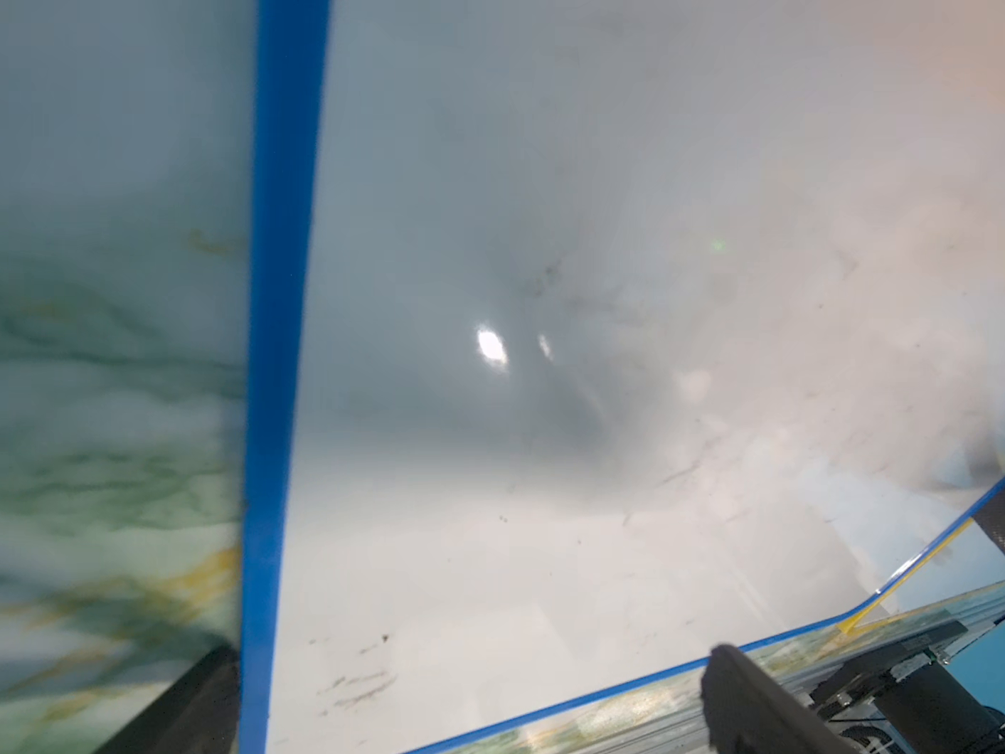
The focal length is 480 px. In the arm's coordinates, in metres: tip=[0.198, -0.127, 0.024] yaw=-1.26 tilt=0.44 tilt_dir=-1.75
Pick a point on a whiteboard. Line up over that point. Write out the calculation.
Whiteboard: at (694, 294)
Where the gripper would land: (426, 598)
Offset right in the image ≈ 0.048 m
Offset up in the image ≈ 0.063 m
Image right, in the arm's axes = (cos(yaw), sin(yaw)) = (cos(-1.26), sin(-1.26)) = (0.306, -0.952)
Image up, in the arm's axes = (-sin(yaw), cos(yaw)) = (0.952, 0.306)
Move = offset right × image right + offset up × image up = 0.048 × (0.306, -0.952) + 0.063 × (0.952, 0.306) = (0.075, -0.026) m
New position = tip + move = (0.198, -0.127) + (0.075, -0.026) = (0.273, -0.153) m
Length of the move = √(0.075² + (-0.026)²) = 0.079 m
Lined up to begin with (within 0.02 m)? 0.079 ≥ 0.02, so no
